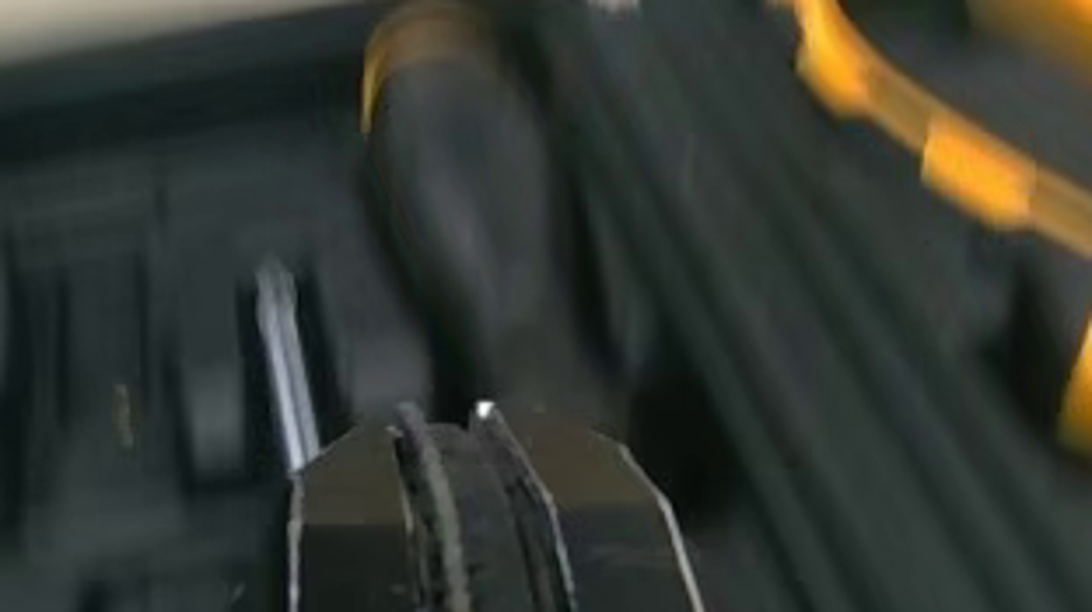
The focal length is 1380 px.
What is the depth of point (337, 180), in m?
0.190
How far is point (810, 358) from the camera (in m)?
0.148
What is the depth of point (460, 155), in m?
0.180
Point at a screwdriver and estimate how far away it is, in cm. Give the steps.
Pixel: (470, 180)
Opposite edges: (398, 251), (565, 200)
Size in pixels = sqrt((565 - 398)^2 + (251 - 200)^2) = 175 px
Physical size ≈ 2.2 cm
Distance = focal length * physical size / size in pixels = 1380 * 2.2 / 175 = 17.3 cm
